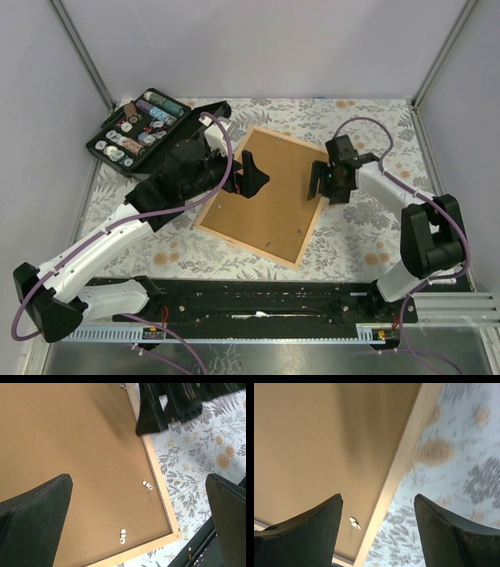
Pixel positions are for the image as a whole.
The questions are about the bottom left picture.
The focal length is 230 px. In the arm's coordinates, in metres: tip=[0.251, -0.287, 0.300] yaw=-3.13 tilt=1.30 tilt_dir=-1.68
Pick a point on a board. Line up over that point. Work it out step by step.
Board: at (37, 423)
Going straight down, the gripper lands at: (78, 518)
Offset right in the picture: about -0.090 m
Offset up in the picture: about 0.163 m
Picture right, in the arm's axes = (cos(yaw), sin(yaw)) = (cos(-3.13), sin(-3.13)) = (-1.000, -0.012)
Picture up, in the arm's axes = (-sin(yaw), cos(yaw)) = (0.012, -1.000)
Move = offset right * picture right + offset up * picture up = -0.090 * (-1.000, -0.012) + 0.163 * (0.012, -1.000) = (0.092, -0.162) m
Goal = tip + move = (0.251, -0.287) + (0.092, -0.162) = (0.343, -0.449) m
Length of the move = sqrt(0.092^2 + (-0.162)^2) = 0.186 m
Already lined up (within 0.02 m)? 0.186 >= 0.02, so no
